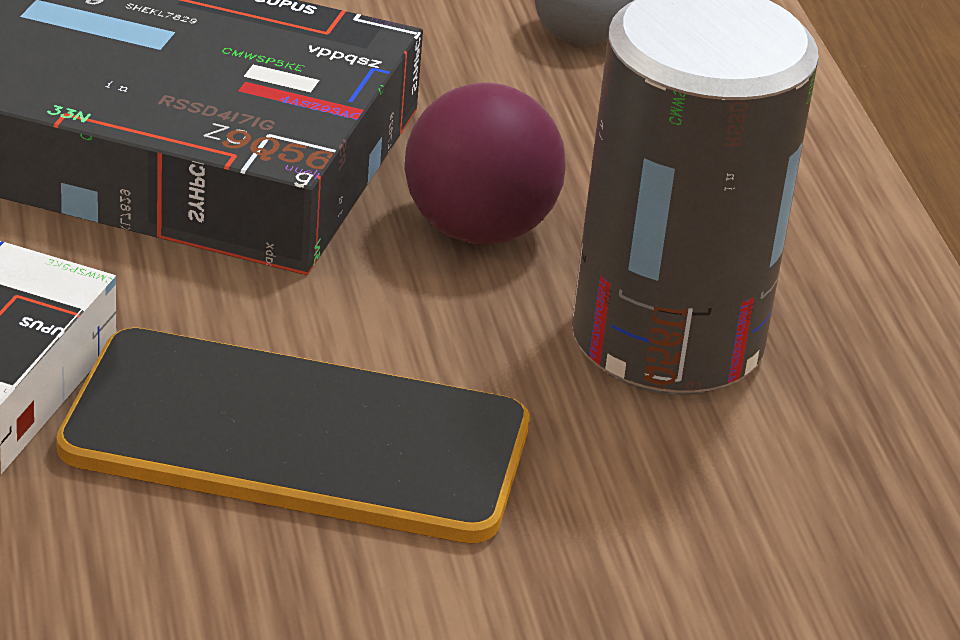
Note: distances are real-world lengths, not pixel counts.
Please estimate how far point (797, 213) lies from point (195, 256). Around 22.3 centimeters.
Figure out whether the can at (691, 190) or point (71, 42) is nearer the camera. The can at (691, 190).
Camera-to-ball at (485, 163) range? Around 87.5 centimeters.
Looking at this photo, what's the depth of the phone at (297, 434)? Around 80.6 centimeters.
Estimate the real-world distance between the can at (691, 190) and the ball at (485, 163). Around 10.0 centimeters.
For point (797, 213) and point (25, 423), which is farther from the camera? Point (797, 213).
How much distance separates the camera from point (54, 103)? Around 89.6 centimeters.
